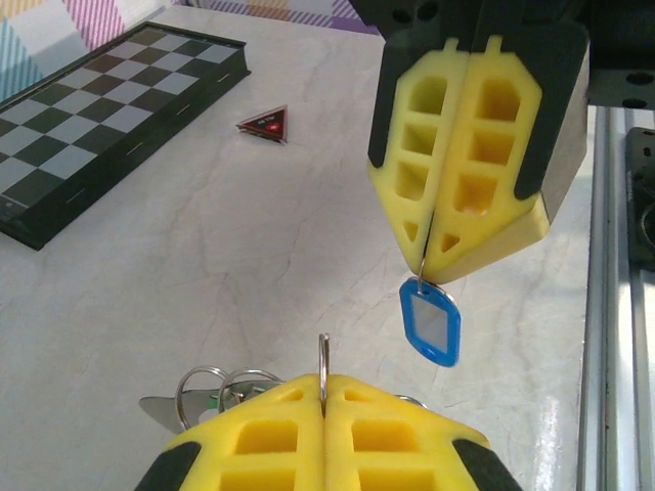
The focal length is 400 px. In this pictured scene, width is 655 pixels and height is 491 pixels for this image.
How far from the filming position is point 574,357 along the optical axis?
28.7 cm

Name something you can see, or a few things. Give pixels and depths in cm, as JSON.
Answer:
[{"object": "blue key", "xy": [430, 323], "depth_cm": 12.9}]

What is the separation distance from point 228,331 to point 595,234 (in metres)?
0.331

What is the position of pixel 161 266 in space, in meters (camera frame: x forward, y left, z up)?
(0.353, 0.142, -0.017)

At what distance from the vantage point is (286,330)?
0.310 meters

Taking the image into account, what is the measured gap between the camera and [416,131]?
0.115 meters

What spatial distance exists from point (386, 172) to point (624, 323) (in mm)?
289

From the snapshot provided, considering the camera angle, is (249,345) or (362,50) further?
(362,50)

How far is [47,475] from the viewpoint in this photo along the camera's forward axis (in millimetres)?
253

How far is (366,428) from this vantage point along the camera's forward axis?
7.2cm

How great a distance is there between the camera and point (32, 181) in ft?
1.216

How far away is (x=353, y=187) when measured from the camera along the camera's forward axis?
0.407 m

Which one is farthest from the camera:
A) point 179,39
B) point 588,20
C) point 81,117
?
point 179,39

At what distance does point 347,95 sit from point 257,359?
0.363 m

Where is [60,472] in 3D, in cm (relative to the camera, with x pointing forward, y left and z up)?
(25.3, 16.6, -14.3)

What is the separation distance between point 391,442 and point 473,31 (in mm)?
98

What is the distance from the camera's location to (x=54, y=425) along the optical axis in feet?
0.891

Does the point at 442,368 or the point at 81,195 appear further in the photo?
the point at 81,195
